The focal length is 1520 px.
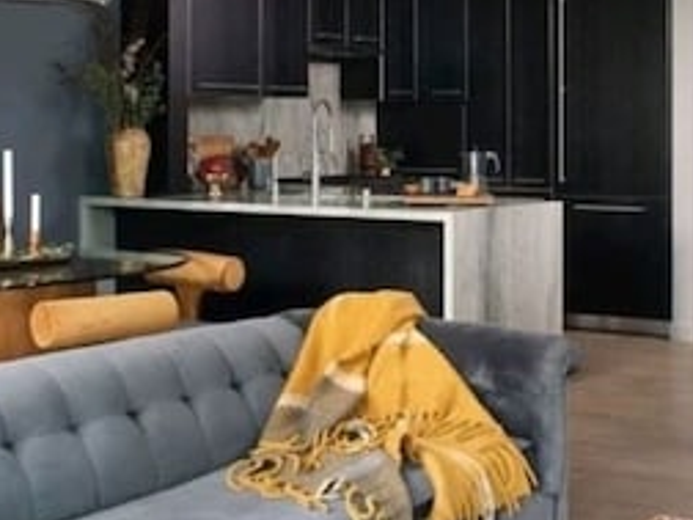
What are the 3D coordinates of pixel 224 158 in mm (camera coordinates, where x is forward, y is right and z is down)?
(8313, -662, -550)

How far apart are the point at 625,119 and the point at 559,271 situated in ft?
6.59

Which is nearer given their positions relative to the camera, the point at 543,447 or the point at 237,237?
the point at 543,447

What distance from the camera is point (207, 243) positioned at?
7.75 meters

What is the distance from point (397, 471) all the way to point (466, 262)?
3.48m

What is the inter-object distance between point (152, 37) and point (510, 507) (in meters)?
5.09

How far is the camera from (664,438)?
6.20m

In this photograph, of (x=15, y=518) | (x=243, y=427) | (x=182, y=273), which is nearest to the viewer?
(x=15, y=518)

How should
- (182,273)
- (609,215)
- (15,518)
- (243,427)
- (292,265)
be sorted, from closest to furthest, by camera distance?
(15,518), (243,427), (182,273), (292,265), (609,215)

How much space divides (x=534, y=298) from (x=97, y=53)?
270 centimetres

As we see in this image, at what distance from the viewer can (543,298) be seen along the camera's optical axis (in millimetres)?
7456

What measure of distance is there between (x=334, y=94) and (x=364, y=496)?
6900 millimetres

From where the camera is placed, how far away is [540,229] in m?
7.43

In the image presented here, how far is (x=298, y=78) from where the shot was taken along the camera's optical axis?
29.4ft

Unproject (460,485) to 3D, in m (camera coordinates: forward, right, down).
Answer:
(3.50, 0.27, 0.52)

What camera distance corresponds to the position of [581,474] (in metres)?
5.57

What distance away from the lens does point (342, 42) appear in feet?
30.8

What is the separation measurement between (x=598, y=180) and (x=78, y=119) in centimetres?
328

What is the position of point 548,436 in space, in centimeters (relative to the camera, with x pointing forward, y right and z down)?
(385, 52, 45)

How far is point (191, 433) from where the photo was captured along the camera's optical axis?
3637mm

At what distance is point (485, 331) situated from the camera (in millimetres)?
4026

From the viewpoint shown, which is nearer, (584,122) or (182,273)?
(182,273)

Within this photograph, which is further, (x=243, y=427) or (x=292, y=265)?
(x=292, y=265)
